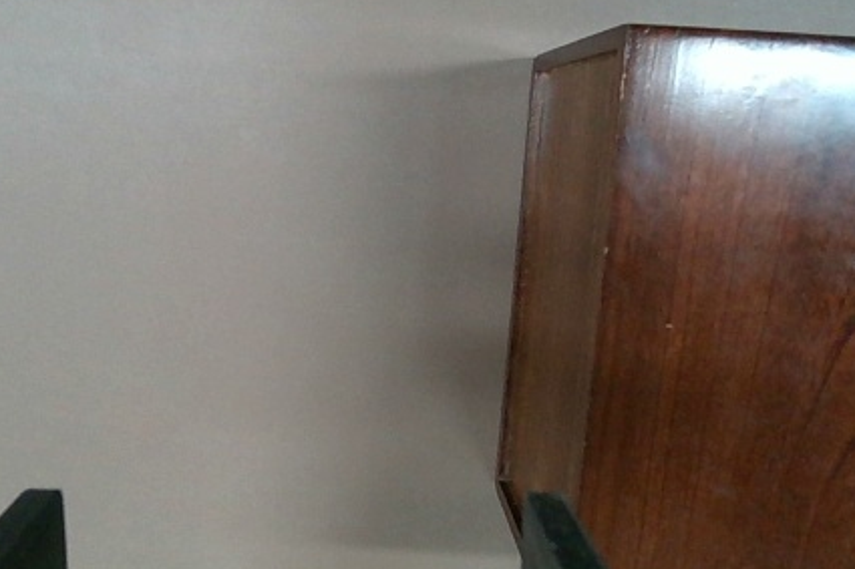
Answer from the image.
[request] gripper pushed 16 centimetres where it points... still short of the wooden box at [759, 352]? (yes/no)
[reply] yes
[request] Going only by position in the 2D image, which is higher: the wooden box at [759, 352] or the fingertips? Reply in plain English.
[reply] The wooden box at [759, 352] is higher in the 2D image.
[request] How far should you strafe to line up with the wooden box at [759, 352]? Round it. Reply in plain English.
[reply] For the wooden box at [759, 352]: 23 centimetres to the right.
